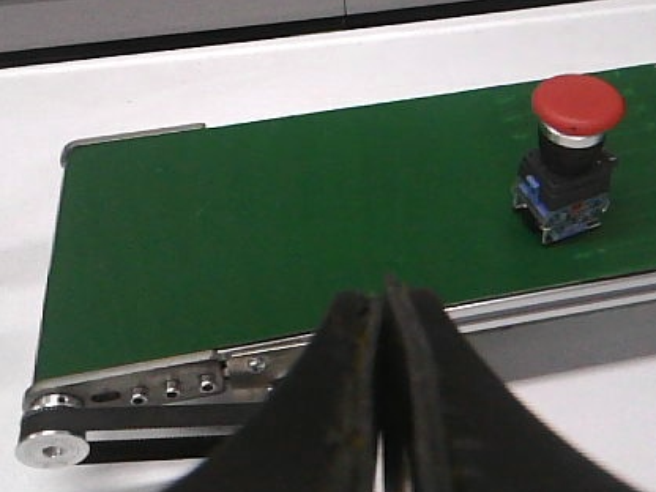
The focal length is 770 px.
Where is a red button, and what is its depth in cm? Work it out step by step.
Location: (577, 104)
Edge pixels: (533, 104), (625, 104)
Apparent size = 625 - 533 = 92 px
Physical size ≈ 3.9 cm
Distance = focal length · physical size / apparent size = 770 · 3.9 / 92 = 32.6 cm
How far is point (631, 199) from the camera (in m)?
0.39
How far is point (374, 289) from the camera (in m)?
0.36
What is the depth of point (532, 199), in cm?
36.5
